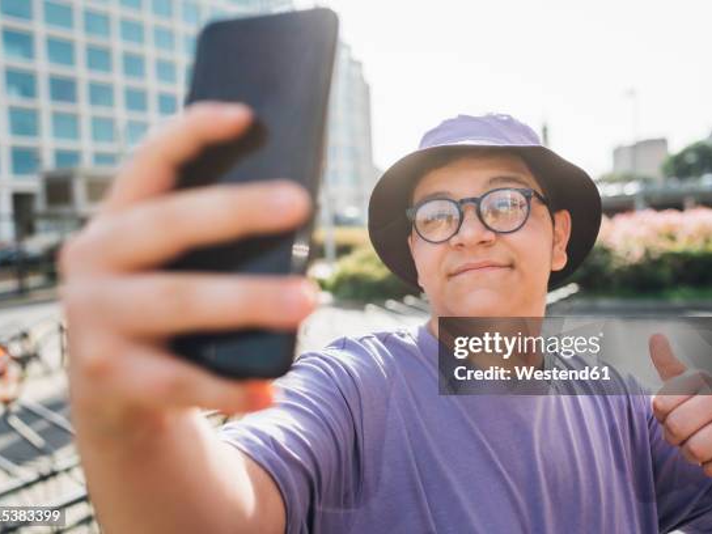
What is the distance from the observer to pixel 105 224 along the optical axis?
0.38 m

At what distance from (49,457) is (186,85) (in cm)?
304

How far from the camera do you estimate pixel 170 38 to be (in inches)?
1000

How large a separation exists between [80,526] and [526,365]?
1.84 meters

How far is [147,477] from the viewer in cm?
48

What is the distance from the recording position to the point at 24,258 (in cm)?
1684

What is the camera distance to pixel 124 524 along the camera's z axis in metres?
0.50

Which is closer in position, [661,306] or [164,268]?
[164,268]

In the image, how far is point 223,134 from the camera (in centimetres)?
39

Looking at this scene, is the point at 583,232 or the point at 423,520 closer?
the point at 423,520

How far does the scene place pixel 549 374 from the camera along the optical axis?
3.64 feet

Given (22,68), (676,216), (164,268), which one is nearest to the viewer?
(164,268)

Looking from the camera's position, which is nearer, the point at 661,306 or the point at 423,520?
the point at 423,520

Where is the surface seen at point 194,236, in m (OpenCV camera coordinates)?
(-0.11, -0.02, 0.36)

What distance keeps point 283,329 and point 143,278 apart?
0.33 ft

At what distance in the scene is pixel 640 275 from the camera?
9.87m

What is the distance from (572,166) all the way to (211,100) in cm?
96

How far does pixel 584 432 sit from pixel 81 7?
91.1 feet

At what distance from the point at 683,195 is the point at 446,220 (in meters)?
25.0

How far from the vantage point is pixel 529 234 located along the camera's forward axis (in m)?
1.06

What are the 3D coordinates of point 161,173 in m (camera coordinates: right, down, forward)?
(-0.14, -0.07, 0.39)

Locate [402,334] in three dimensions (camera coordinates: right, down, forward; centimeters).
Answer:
(10, 14, 114)

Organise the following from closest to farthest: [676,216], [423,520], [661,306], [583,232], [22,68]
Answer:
[423,520]
[583,232]
[661,306]
[676,216]
[22,68]
